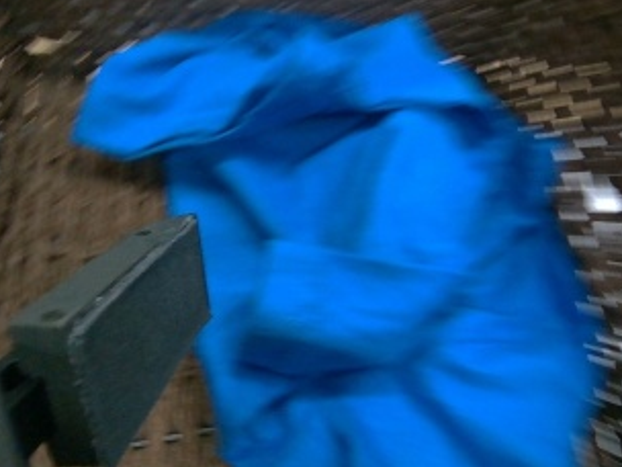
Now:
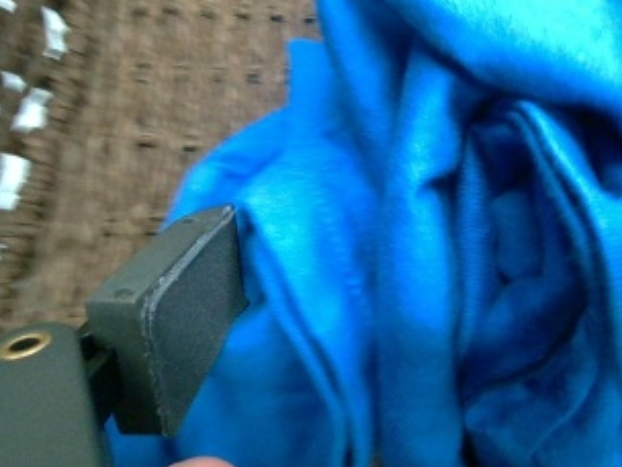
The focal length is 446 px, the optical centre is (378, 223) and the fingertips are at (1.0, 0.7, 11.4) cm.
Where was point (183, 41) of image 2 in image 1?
[88, 178]
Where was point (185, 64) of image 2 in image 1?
[90, 196]
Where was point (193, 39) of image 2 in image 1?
[96, 176]
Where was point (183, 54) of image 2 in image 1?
[89, 188]
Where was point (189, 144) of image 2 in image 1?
[92, 253]
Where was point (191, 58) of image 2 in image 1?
[90, 192]
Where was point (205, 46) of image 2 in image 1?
[107, 182]
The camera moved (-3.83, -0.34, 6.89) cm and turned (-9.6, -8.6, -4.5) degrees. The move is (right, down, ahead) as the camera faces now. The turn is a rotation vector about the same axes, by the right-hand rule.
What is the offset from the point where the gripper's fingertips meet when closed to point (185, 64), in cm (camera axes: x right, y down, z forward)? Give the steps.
Same point in image 1: (90, 196)
Lens distortion: small
Corrected for the turn = (90, 196) rotated by (9.6, 8.6, 4.5) degrees = (176, 106)
Shift in y = 106 − 64 = 42 px
Pixels from centre = 106 − 223 = -117 px
Depth = (focal length × move down − pixels from centre × move ahead) ÷ shift = (446 × (-0.34) − (-117) × 6.89) ÷ 42 = (-151.64 − (-806.13)) ÷ 42 = 654.49 ÷ 42 = 15.6 cm
Right of the camera = (x − centre x) × depth ÷ focal length = (185 − 378) × 15.6 ÷ 446 = -6.8 cm
Down from the camera = (y − centre y) × depth ÷ focal length = (64 − 223) × 15.6 ÷ 446 = -5.6 cm
Offset = (right, down, depth) − fingertips = (-6.8, -5.6, 15.6) − (1.0, 0.7, 11.4) = (-7.8, -6.3, 4.2) cm
Between the fingers? no
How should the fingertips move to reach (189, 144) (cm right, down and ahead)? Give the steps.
Same point in image 1: (92, 253)
Lens distortion: small, but the point shifts too little to triangulate reliably
Estimated depth ≈ 13.7 cm
Right of the camera = (x − centre x) × depth ÷ focal length = (189 − 378) × 13.7 ÷ 446 = -5.8 cm
Down from the camera = (y − centre y) × depth ÷ focal length = (144 − 223) × 13.7 ÷ 446 = -2.4 cm
Offset = (right, down, depth) − fingertips = (-5.8, -2.4, 13.7) − (1.0, 0.7, 11.4) = (-6.8, -3.1, 2.3) cm
Between the fingers? no
